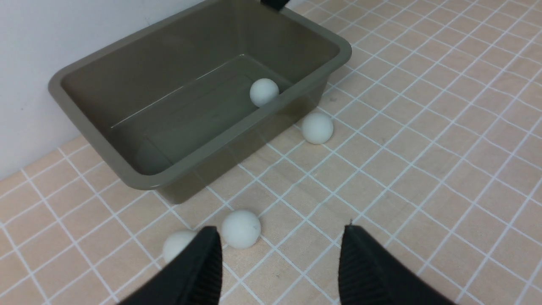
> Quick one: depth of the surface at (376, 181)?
Roughly 0.462 meters.
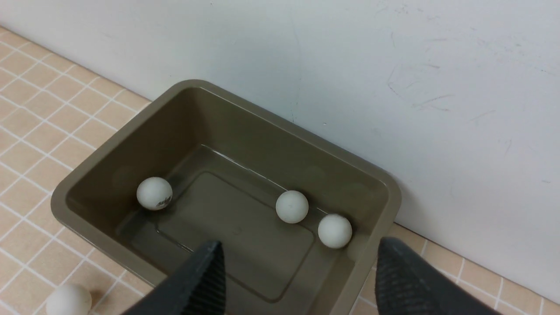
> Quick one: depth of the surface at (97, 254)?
Roughly 0.462 meters.
